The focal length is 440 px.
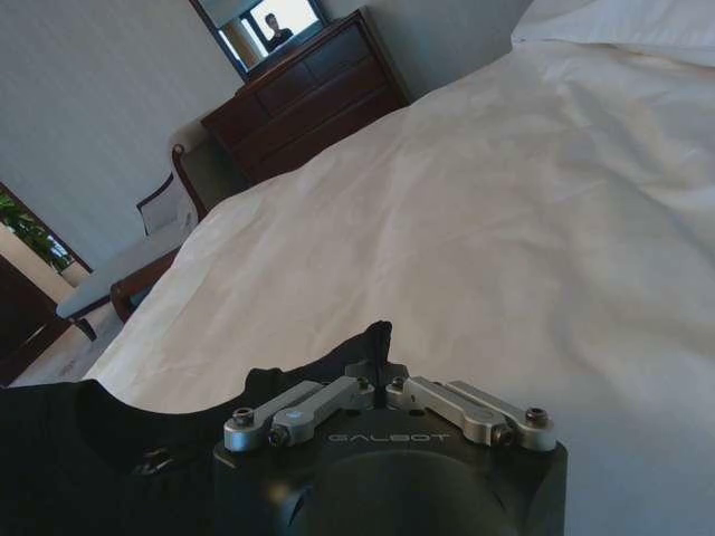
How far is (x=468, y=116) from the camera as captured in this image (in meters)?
0.742

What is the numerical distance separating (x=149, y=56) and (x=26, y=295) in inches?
109.57

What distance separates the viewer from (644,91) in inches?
18.45

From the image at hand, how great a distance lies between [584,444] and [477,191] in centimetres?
31.6

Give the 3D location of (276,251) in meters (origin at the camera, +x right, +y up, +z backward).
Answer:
(-0.126, 0.034, -0.724)

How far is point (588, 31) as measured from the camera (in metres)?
0.663

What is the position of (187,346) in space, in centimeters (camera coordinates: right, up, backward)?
(-23.2, -10.4, -61.2)

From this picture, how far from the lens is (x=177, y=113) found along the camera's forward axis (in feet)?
10.337

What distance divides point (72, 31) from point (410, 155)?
3.288 metres

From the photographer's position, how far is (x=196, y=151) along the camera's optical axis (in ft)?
8.823

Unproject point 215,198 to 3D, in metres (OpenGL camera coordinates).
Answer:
(-0.897, 0.485, -2.845)

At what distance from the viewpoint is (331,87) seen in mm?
2485

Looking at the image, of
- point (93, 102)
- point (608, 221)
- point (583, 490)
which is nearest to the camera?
point (583, 490)

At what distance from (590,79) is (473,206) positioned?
28.4 cm

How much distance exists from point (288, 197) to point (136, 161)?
9.793ft

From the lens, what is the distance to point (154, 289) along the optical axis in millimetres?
1013

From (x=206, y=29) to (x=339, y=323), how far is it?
3037 mm

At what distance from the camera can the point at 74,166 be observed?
3.480 metres

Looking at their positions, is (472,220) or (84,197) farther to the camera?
(84,197)

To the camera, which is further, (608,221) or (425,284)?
(425,284)

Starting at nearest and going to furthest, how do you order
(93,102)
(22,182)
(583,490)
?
(583,490) → (93,102) → (22,182)

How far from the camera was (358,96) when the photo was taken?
2.495 m

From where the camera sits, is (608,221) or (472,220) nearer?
(608,221)
